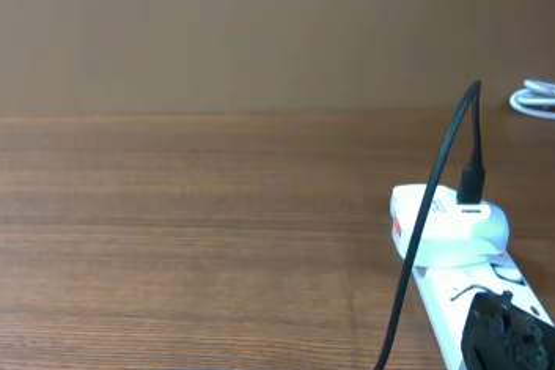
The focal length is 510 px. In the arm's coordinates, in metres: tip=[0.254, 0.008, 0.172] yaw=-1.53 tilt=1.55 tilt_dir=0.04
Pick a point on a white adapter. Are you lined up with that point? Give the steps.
White adapter: at (464, 240)
Going straight down, the gripper lands: below the image
Offset right in the image ~ 0.150 m
Offset up in the image ~ 0.192 m
Image right, in the arm's axes = (cos(yaw), sin(yaw)) = (cos(-1.53), sin(-1.53)) = (0.041, -0.999)
Image up, in the arm's axes = (-sin(yaw), cos(yaw)) = (0.999, 0.041)
Move = offset right * image right + offset up * image up = 0.150 * (0.041, -0.999) + 0.192 * (0.999, 0.041) = (0.198, -0.142) m
Target = tip + move = (0.254, 0.008) + (0.198, -0.142) = (0.452, -0.134) m
Length of the move = sqrt(0.198**2 + (-0.142)**2) = 0.244 m
Lined up (within 0.02 m)? 0.244 >= 0.02, so no
